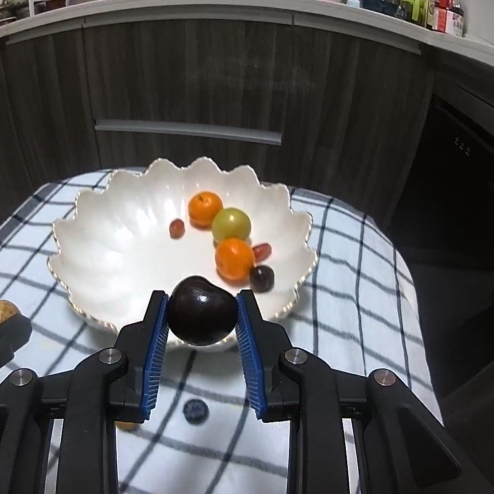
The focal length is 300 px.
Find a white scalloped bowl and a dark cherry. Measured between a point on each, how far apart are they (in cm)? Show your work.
White scalloped bowl: pixel (117, 254), depth ≈ 36.4 cm
Dark cherry: pixel (201, 312), depth ≈ 10.4 cm
Gap across the image ≈ 10.6 cm
Depth gap = 36.4 - 10.4 = 26.0 cm
Straight-line distance = √(gap across the image² + depth gap²) = √(10.6² + 26.0²) = 28.1 cm
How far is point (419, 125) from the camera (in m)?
0.646
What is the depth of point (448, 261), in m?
0.500
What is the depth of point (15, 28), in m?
0.709
